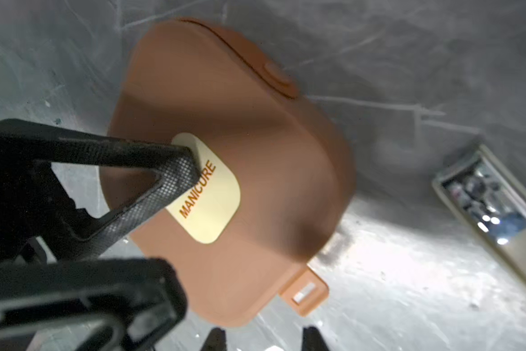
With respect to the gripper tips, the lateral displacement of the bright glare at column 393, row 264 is 0.06 m right.
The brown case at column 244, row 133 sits 0.07 m from the gripper's fingertips.
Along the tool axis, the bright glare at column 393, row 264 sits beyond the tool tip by 0.03 m.
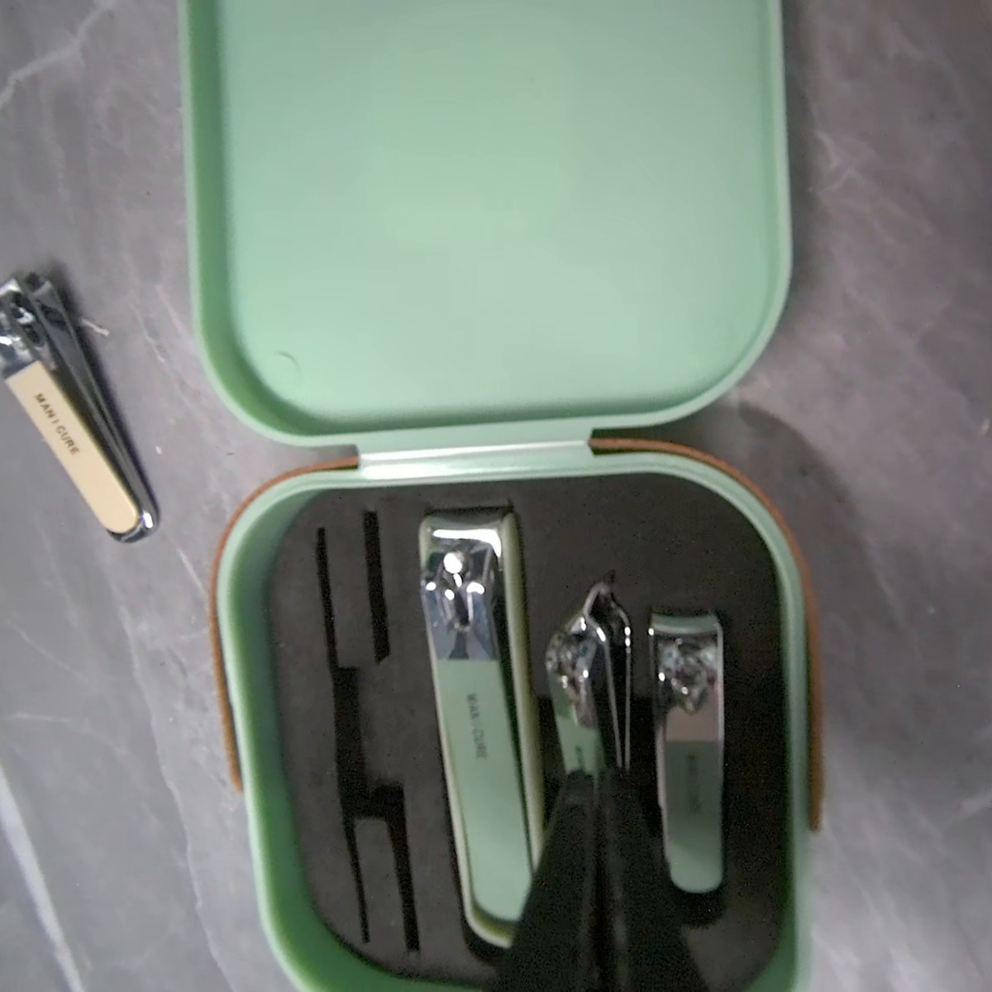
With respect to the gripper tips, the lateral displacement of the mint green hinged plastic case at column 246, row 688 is 0.07 m left.
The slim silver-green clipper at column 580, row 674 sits 0.02 m from the gripper's fingertips.
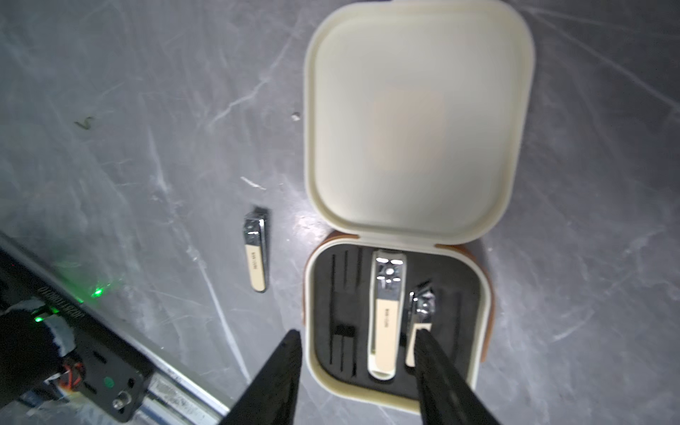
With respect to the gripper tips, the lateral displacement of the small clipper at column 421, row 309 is 0.05 m right.
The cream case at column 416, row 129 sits 0.11 m from the gripper's fingertips.
